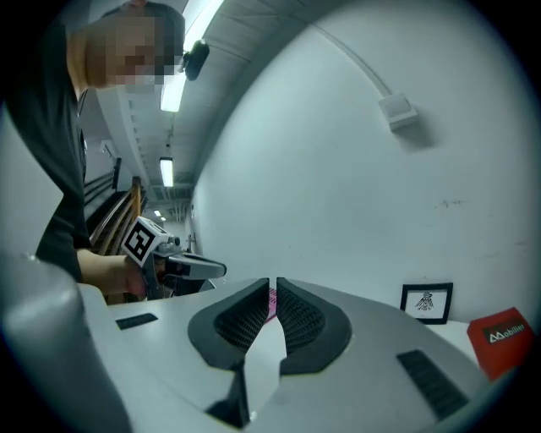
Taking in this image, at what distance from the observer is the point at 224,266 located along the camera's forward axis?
0.227 meters

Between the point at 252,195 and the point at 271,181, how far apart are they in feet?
0.671

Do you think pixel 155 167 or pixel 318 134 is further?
pixel 155 167

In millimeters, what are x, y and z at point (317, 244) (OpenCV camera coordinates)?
(184, 111, 474)

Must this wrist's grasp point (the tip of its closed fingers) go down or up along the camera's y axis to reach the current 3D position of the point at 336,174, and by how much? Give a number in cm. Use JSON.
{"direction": "up", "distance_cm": 19.5}

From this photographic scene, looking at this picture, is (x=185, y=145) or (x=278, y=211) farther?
(x=185, y=145)

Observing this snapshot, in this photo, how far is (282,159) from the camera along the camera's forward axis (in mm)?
578

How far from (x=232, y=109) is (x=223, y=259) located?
1.608m

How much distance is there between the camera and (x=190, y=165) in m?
2.477

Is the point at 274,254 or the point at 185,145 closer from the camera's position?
the point at 274,254

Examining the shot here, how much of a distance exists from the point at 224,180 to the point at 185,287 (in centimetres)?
112.1

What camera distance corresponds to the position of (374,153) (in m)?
0.288

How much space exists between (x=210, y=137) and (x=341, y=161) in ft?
6.217

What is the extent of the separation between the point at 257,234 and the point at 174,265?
616 mm

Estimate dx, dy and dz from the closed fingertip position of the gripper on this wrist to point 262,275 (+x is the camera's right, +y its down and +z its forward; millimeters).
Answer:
(-44, 332, 681)

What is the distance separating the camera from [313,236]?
1.600 ft

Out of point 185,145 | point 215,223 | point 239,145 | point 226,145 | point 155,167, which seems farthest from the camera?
point 155,167

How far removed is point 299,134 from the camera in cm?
48.8

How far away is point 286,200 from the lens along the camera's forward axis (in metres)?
0.586

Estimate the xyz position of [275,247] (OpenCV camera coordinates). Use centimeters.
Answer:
(3.0, 16.6, 66.6)

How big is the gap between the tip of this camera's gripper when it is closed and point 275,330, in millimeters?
381

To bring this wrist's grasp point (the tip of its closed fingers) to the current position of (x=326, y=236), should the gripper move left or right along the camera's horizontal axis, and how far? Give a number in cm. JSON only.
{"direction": "right", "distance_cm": 21.3}

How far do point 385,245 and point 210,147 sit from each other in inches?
79.79

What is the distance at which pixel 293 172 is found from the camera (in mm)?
538

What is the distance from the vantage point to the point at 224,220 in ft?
4.107

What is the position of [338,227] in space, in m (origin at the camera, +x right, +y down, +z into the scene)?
(0.233, 0.040, 0.404)

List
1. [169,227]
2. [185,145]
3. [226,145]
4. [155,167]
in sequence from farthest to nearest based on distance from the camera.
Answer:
1. [169,227]
2. [155,167]
3. [185,145]
4. [226,145]
